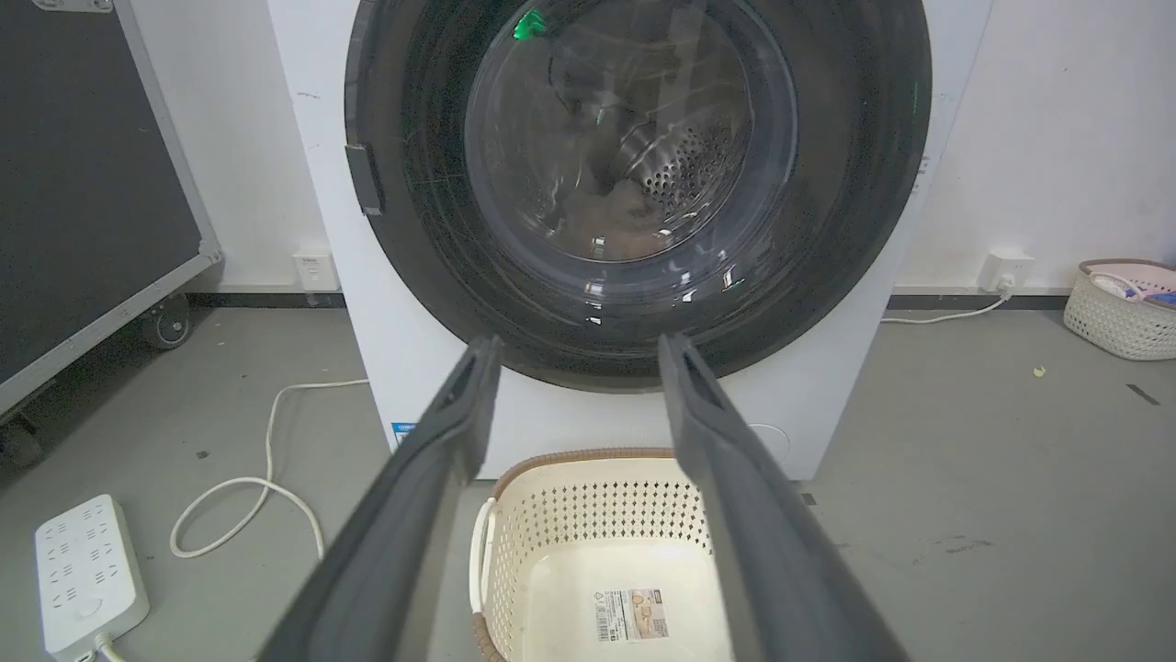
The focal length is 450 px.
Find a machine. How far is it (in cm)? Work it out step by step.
Position in the image: (618, 171)
Opposite edges: (330, 239), (909, 239)
Span in the image = 909 - 330 = 579 px
Physical span ~ 60.1 cm
Depth = focal length * physical span / span in the image = 450 * 60.1 / 579 = 46.7 cm
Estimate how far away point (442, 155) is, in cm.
41.3
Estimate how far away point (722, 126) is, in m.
0.434
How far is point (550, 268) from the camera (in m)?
0.507
